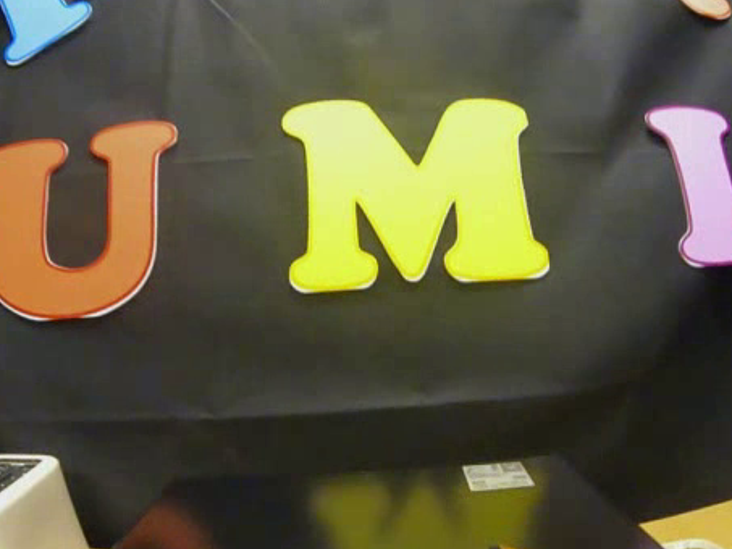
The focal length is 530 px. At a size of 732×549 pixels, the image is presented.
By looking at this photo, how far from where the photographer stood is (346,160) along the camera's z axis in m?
0.617

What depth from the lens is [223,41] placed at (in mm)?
630

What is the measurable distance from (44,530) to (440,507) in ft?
1.320

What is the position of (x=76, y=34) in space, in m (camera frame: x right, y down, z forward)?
(-0.426, -0.430, 0.612)

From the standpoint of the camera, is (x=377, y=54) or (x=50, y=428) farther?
(x=377, y=54)

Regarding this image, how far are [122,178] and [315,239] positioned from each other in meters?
0.265

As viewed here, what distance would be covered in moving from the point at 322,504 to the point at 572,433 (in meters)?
0.411

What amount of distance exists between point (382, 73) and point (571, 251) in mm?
358

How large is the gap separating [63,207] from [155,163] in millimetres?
138

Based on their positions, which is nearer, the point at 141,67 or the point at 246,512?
the point at 246,512

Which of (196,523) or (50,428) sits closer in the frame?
(196,523)

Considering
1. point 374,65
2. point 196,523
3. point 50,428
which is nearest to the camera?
point 196,523

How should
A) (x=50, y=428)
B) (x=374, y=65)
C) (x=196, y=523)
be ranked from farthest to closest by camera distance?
(x=374, y=65) → (x=50, y=428) → (x=196, y=523)

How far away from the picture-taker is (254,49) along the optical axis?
633 millimetres

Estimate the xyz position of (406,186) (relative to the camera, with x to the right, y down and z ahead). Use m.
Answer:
(0.048, -0.122, 0.617)

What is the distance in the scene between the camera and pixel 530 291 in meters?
0.602

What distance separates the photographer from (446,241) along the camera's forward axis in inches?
24.16

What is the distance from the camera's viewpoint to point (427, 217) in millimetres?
613

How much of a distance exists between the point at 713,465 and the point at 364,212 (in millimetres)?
651

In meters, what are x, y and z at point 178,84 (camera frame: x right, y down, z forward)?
(-0.245, -0.295, 0.617)

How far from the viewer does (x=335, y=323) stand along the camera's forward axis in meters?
0.582

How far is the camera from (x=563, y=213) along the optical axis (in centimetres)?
62.2

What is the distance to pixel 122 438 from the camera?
21.72 inches
